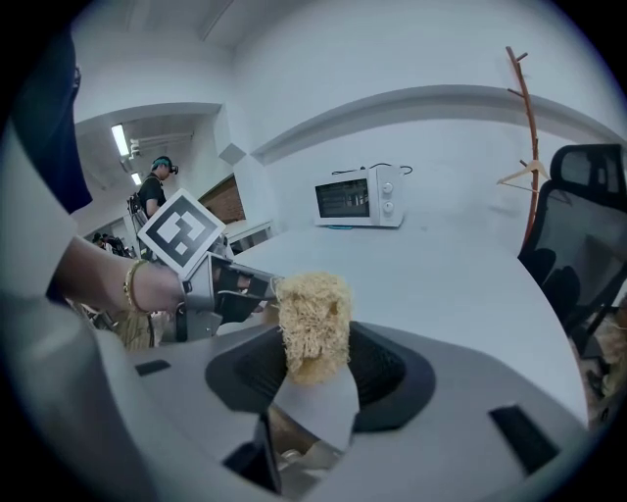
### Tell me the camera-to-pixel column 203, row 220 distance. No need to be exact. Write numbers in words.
Twelve centimetres.

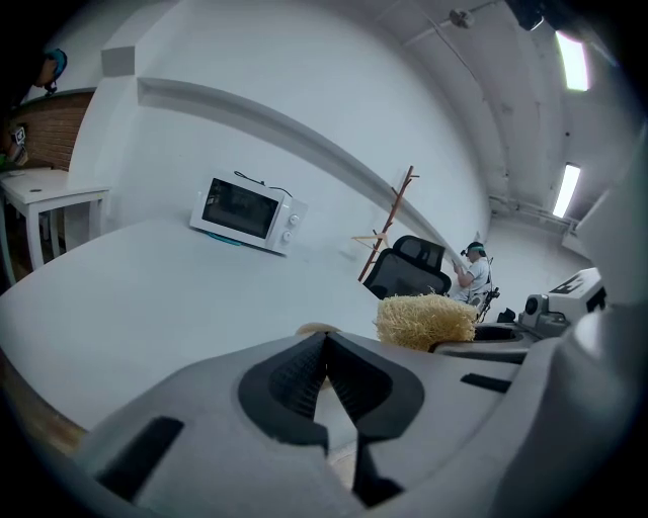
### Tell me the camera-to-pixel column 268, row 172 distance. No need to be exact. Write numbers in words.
Ninety-one centimetres.

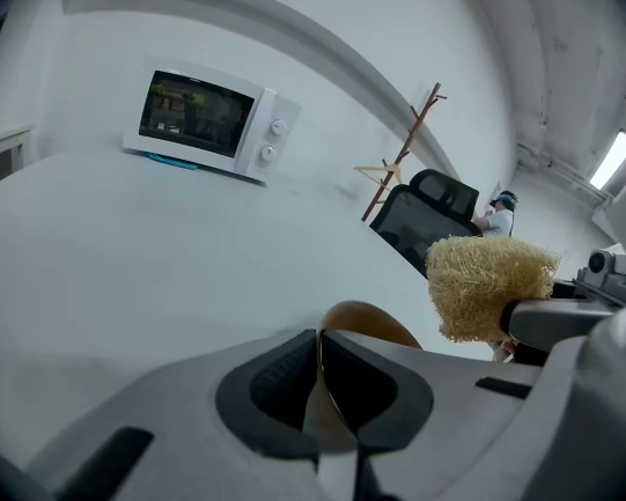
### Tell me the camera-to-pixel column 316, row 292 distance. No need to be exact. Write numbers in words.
Twenty-two centimetres.

